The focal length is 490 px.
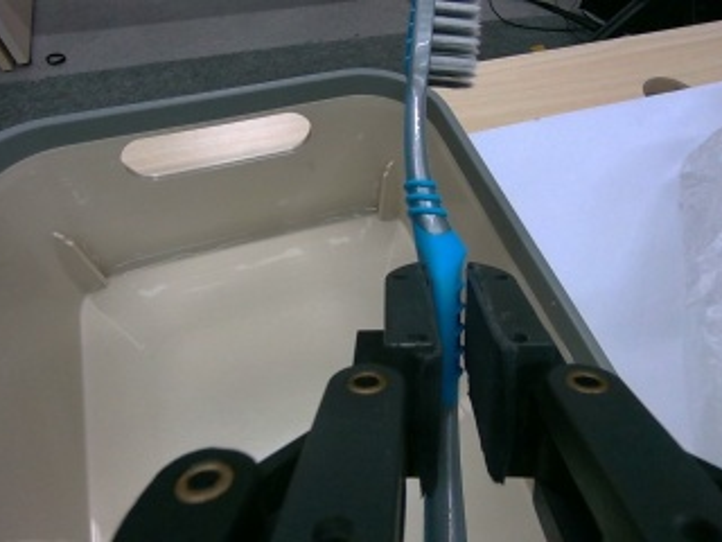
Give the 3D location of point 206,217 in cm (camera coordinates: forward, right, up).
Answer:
(25.9, -7.8, 2.7)

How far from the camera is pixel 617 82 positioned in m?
0.40

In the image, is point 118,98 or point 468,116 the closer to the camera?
point 468,116

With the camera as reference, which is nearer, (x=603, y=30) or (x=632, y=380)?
(x=632, y=380)

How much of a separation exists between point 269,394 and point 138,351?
0.221 feet

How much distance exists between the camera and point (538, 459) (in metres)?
0.07

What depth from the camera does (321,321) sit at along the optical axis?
24.8cm

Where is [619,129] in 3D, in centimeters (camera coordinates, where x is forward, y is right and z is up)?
(33.3, 18.5, 10.1)

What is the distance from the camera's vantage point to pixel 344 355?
0.785ft

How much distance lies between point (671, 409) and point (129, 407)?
0.838 feet

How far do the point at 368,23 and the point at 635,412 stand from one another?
5.799 feet

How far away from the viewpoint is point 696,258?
0.675 feet

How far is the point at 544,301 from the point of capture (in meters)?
0.17

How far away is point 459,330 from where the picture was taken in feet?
0.30

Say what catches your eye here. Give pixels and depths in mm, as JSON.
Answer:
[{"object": "bin", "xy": [30, 339], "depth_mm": 205}, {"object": "toothbrush", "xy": [438, 272], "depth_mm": 91}]

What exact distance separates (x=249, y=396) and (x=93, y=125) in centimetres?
13.1

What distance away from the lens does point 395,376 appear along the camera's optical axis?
0.07 meters

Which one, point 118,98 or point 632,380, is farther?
point 118,98
